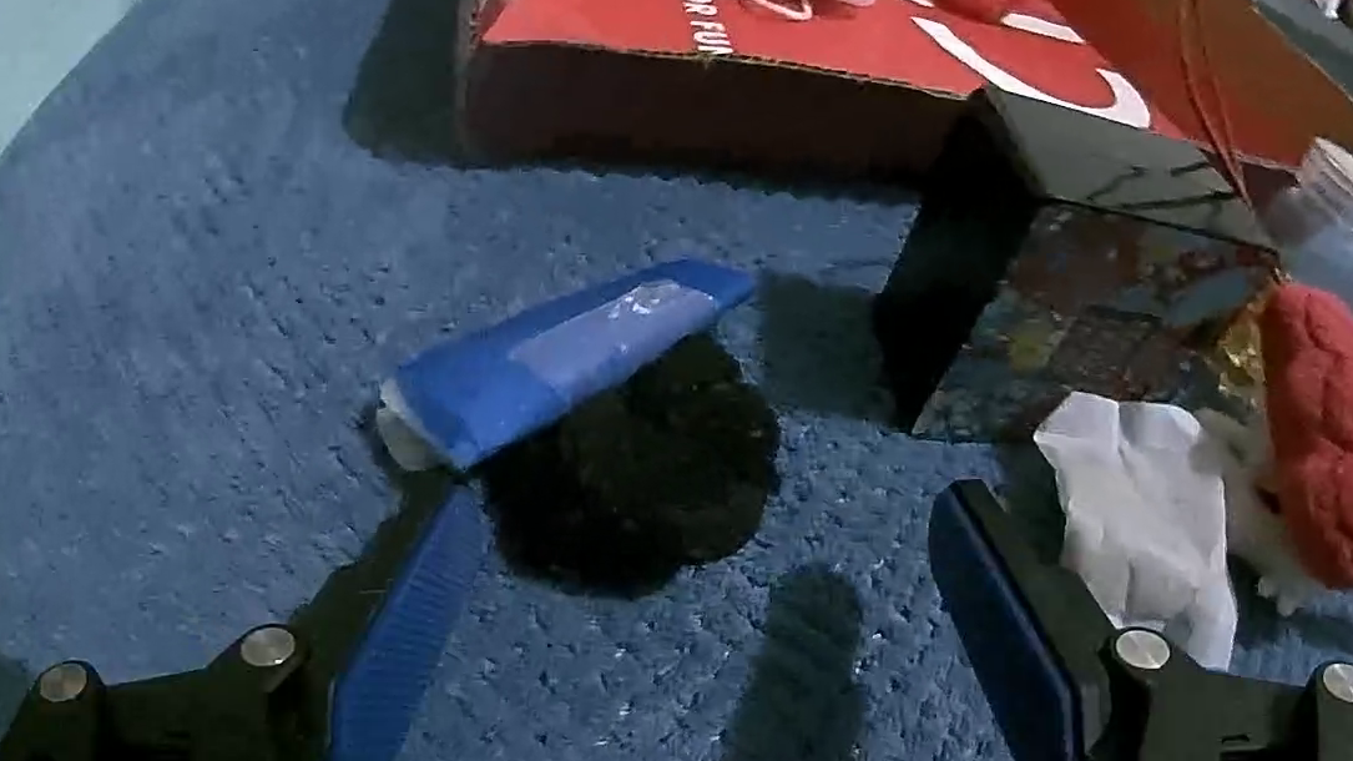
If this photo were printed on thin paper and held up to a light, would the jar at pixel [1351, 207] look to the right or left of the blue tube at pixel [571, 357] when seen from the back? -> Left.
If the jar at pixel [1351, 207] were turned to face away from the black pom-pom at pixel [640, 469], which way would it face in the image, right or left? -> Right.
To centre the black box at pixel [970, 257] by trimming the frame, which side should I trim, left or right? -> Left.
